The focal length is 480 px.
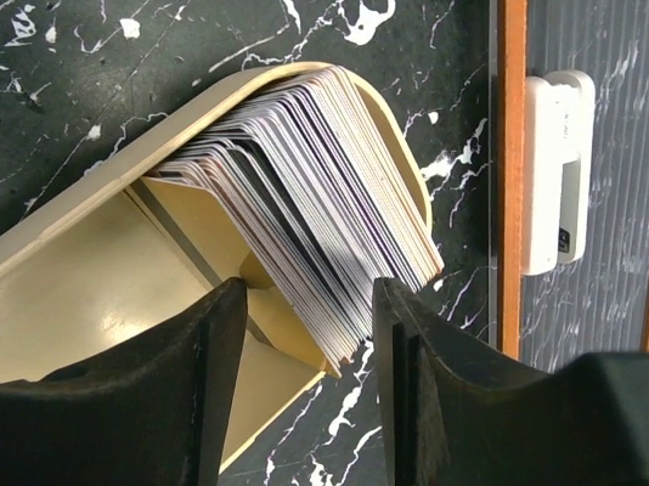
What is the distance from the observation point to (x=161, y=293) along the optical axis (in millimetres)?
183

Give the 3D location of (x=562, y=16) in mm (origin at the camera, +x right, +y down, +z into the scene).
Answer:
(128, -122, 249)

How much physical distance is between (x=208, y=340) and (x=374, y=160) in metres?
0.076

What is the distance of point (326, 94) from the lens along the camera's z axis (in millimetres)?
132

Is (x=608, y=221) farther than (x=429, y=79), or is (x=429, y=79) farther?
(x=608, y=221)

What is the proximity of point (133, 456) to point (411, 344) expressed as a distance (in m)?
0.050

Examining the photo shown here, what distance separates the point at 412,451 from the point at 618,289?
0.336 meters

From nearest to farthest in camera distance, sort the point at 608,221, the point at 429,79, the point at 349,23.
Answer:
the point at 349,23, the point at 429,79, the point at 608,221

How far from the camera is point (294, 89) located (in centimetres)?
13.0

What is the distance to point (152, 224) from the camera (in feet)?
0.574

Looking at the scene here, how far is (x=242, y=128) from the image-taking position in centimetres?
12.4

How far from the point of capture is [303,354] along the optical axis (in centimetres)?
17.0

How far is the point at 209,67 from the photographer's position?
0.171 m

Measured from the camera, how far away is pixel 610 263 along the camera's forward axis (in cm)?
33.8

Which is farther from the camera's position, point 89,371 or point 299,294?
point 299,294

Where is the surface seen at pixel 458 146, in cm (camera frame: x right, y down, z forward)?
(6.8, -4.9, 24.0)

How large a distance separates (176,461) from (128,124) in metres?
0.122

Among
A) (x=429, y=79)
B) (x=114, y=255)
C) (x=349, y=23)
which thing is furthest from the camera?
(x=429, y=79)

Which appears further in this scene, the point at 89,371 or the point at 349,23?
the point at 349,23

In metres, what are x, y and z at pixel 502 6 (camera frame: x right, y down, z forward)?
(0.077, -0.102, 0.200)

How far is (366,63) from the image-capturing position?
20.1 cm

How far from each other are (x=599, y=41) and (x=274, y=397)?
265 mm

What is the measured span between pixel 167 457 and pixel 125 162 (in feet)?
0.291
